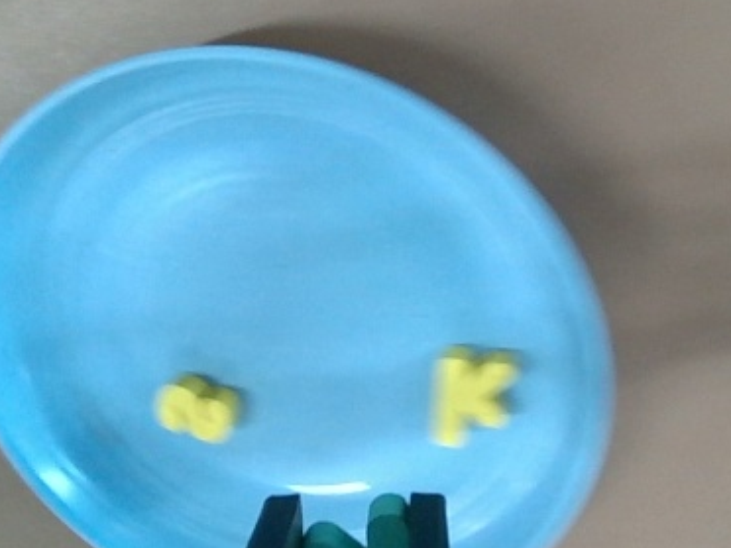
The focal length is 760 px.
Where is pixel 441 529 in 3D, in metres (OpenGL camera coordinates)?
(0.015, -0.048, -0.145)

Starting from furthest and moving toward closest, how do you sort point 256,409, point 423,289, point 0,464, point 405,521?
point 0,464, point 256,409, point 423,289, point 405,521

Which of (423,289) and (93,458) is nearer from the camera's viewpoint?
(423,289)

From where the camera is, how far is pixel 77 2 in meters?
0.21

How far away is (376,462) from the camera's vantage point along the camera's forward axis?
0.836 feet

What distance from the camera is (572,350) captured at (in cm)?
20.9

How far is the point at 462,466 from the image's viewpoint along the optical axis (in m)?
0.24

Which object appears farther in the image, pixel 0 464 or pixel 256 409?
pixel 0 464

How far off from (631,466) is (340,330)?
0.10m

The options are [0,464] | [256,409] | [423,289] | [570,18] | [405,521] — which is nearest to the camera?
[405,521]

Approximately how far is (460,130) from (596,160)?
0.04 metres

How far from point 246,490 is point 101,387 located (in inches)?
2.41

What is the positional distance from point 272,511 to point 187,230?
10.3cm

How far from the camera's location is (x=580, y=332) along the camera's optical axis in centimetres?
20.4

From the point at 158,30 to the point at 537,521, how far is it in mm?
181

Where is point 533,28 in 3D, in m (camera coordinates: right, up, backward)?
(0.043, 0.063, -0.190)

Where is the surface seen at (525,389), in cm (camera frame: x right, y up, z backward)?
(4.8, -3.5, -22.8)

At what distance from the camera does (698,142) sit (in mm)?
194

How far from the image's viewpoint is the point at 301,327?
23.9cm

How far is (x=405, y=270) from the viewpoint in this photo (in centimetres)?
22.2

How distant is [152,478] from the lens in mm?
275

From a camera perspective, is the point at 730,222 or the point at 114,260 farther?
the point at 114,260
